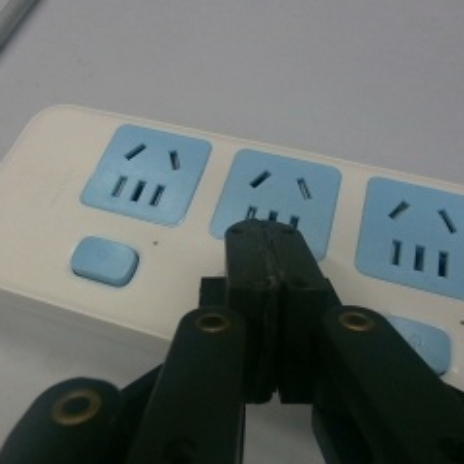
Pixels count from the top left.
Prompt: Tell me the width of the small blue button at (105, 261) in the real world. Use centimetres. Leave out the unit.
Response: 1.3

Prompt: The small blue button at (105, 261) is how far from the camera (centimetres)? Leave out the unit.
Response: 11.7

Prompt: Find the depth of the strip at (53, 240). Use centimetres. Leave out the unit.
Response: 12.3

